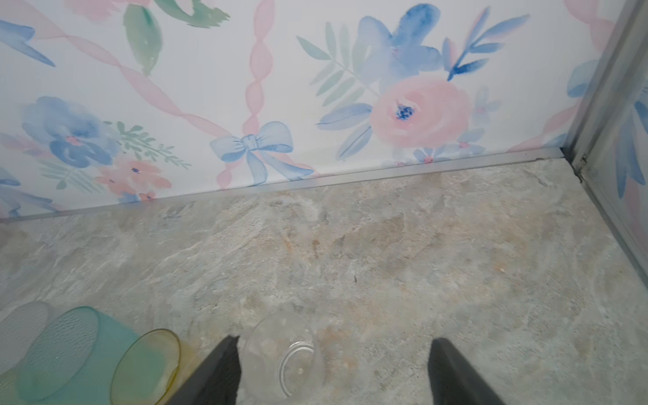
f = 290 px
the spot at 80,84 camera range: 437 mm
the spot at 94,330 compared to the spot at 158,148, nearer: The spot at 94,330
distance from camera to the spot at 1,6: 363 mm
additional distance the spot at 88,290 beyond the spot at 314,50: 127 mm
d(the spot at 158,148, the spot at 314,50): 325 mm
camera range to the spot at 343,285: 392 mm
